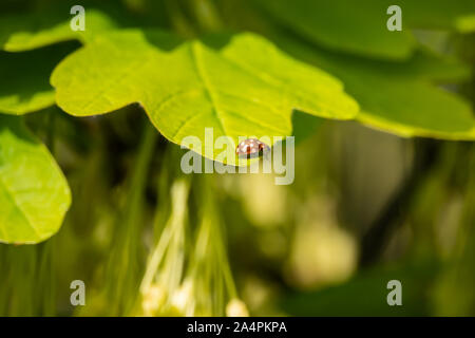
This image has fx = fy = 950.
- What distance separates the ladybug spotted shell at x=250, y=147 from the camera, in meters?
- 0.163m
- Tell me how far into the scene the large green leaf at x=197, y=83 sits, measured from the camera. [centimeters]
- 17.6cm
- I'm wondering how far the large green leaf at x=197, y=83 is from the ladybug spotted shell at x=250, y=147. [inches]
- 0.8in
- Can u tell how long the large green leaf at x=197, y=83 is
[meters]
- 0.058m
